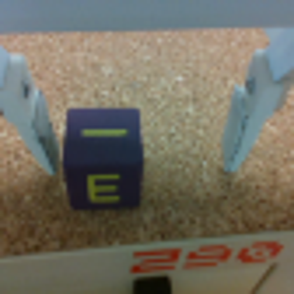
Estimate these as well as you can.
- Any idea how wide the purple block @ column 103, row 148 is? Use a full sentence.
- Width-wise, the purple block @ column 103, row 148 comes in at 0.033 meters.
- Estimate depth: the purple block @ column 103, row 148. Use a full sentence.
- The depth at the purple block @ column 103, row 148 is 0.159 meters.
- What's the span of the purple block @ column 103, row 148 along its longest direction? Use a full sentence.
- The real-world length of the purple block @ column 103, row 148 comes to approximately 0.046 meters.
